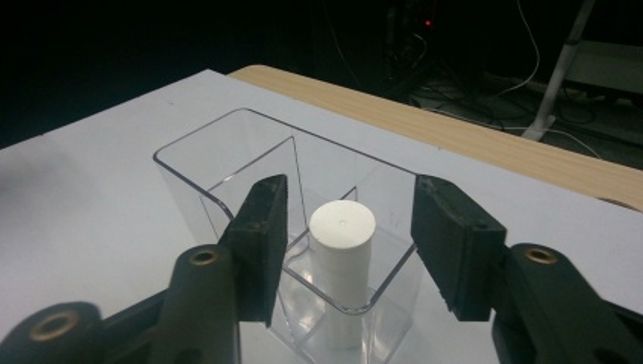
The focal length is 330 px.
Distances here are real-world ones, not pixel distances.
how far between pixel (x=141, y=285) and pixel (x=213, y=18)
117.5 centimetres
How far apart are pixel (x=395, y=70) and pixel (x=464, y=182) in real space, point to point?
153.0 centimetres
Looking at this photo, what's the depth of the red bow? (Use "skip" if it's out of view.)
skip
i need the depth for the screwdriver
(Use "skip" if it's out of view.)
skip
